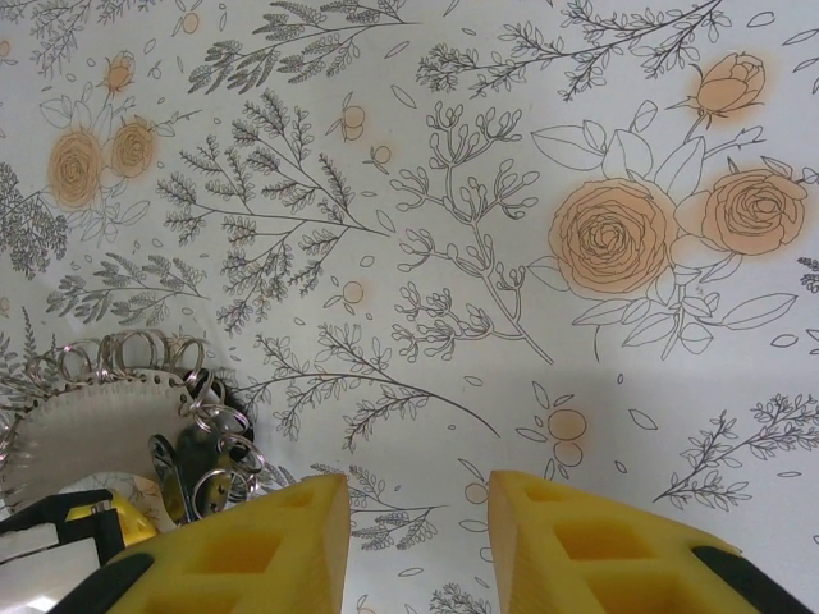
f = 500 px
Is the key at [193, 467] on the left or right of the gripper as seen in the photo? Reply in plain English. For alignment with the key at [193, 467], the direction of travel is left.
